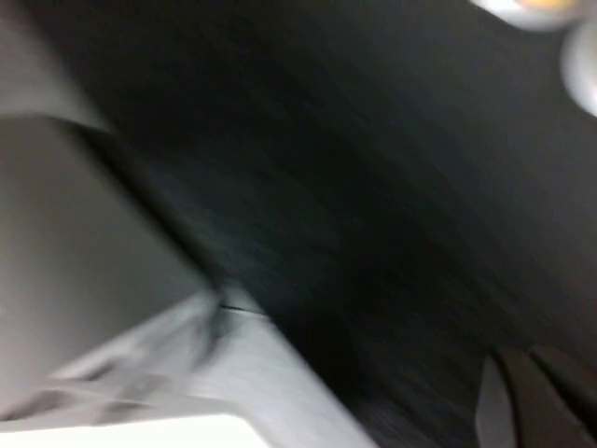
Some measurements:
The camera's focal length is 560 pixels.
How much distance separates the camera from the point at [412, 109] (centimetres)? 40.1 cm
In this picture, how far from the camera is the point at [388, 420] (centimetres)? 43.1 cm
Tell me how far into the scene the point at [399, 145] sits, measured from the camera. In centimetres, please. 40.5 cm
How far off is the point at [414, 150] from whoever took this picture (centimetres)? 40.6 cm
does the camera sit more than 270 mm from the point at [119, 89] yes
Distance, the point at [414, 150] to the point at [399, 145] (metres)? 0.011 m
